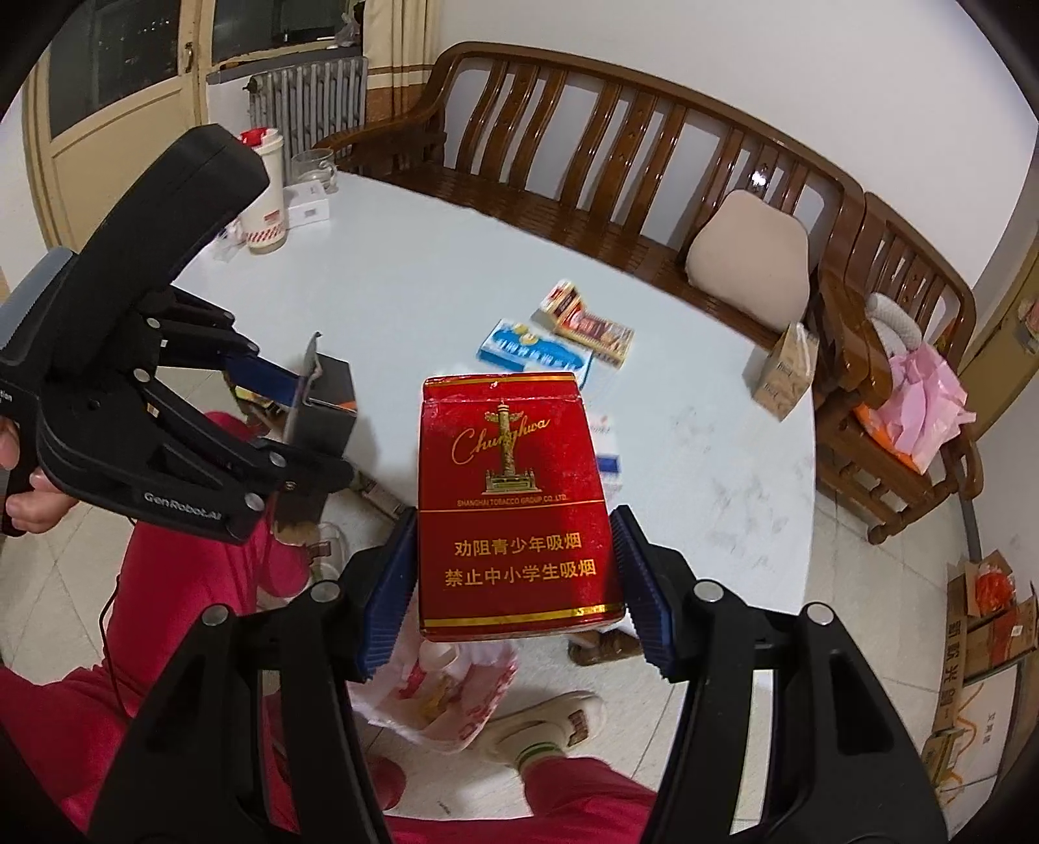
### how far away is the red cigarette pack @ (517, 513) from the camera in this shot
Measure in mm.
It's 109 mm away.

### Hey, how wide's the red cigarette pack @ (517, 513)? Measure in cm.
Around 5.3 cm across.

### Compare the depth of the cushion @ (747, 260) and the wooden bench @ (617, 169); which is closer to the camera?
the cushion

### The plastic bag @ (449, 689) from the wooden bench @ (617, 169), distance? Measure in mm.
About 1527 mm.

